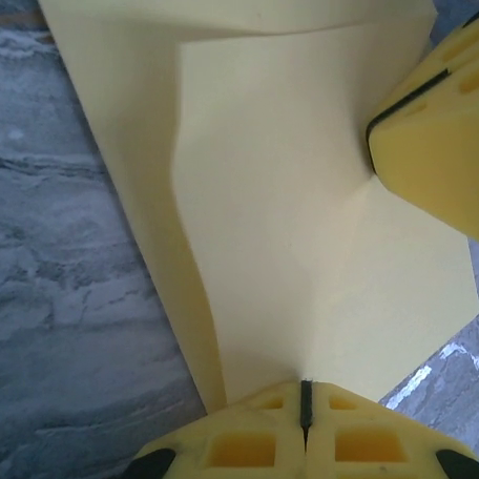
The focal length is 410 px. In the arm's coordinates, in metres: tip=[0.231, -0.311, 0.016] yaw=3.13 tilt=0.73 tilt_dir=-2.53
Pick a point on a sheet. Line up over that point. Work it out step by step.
Sheet: pixel (273, 210)
Spot straight below the gripper: (294, 401)
Gap right in the picture ~ -0.008 m
Gap up in the picture ~ 0.044 m
Picture right, in the arm's axes = (cos(yaw), sin(yaw)) = (cos(3.13), sin(3.13)) = (-1.000, 0.012)
Picture up, in the arm's axes = (-sin(yaw), cos(yaw)) = (-0.012, -1.000)
Move = gap right * picture right + gap up * picture up = -0.008 * (-1.000, 0.012) + 0.044 * (-0.012, -1.000) = (0.007, -0.044) m
Goal = tip + move = (0.231, -0.311) + (0.007, -0.044) = (0.238, -0.355) m
Distance to move = sqrt(0.007**2 + (-0.044)**2) = 0.045 m
Lined up before moving (within 0.02 m)? 0.045 >= 0.02, so no
